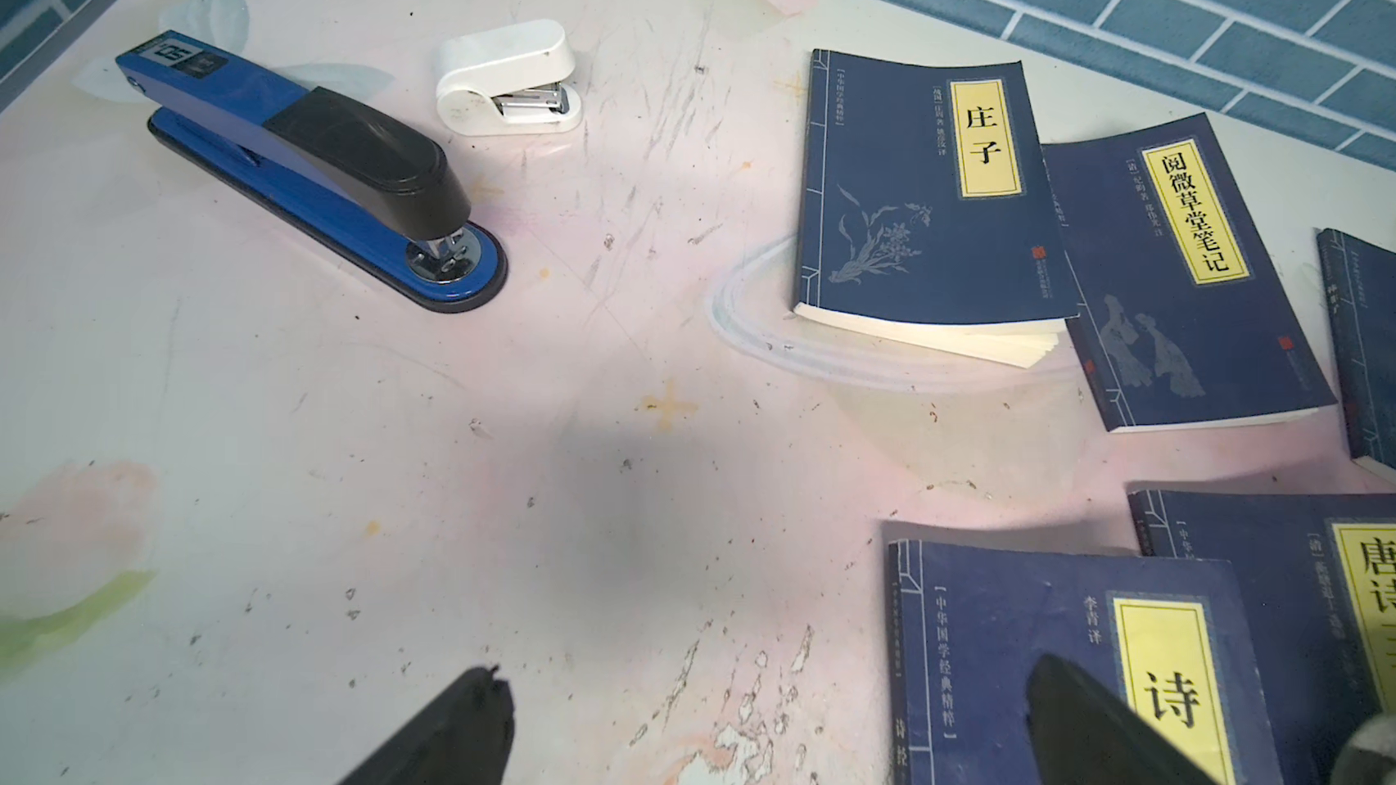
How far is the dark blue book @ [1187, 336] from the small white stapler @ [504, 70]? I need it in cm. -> Around 37.3 cm, point to point.
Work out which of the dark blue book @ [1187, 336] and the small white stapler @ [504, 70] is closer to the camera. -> The small white stapler, it seems.
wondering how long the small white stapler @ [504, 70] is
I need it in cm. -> Roughly 6.0 cm at its longest.
